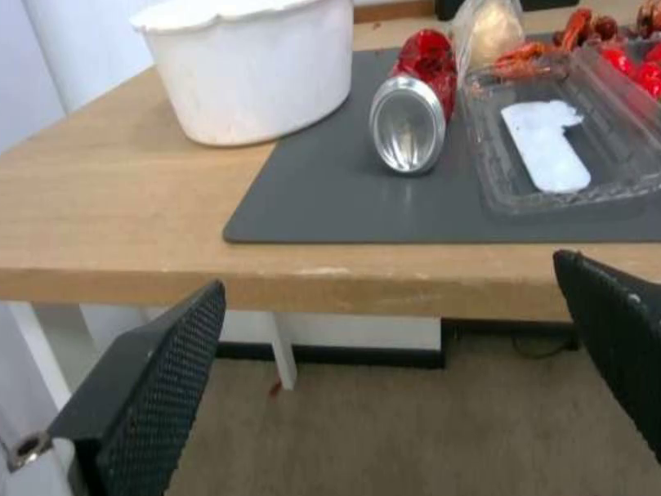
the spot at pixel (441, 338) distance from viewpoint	1.112 metres.
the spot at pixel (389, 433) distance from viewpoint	1.009 metres.
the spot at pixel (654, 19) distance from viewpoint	0.409 metres.
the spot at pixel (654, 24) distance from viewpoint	0.407 metres.
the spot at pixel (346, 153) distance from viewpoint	0.349 metres.
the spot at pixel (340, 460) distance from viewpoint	0.981 metres.
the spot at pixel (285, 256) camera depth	0.257 metres.
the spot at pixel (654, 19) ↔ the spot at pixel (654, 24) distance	0.005 metres.
